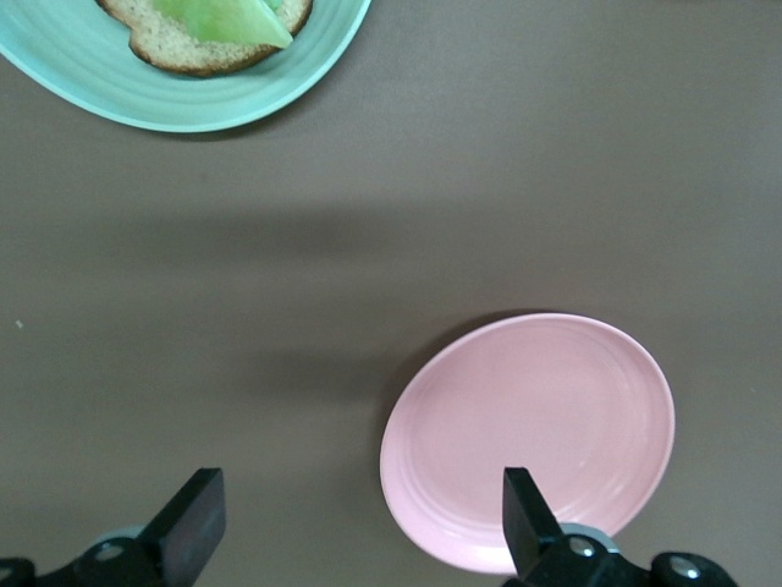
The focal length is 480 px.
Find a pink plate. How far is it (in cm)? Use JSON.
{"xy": [529, 442], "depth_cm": 33.2}
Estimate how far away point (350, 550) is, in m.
0.346
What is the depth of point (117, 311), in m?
0.273
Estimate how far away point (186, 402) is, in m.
0.295
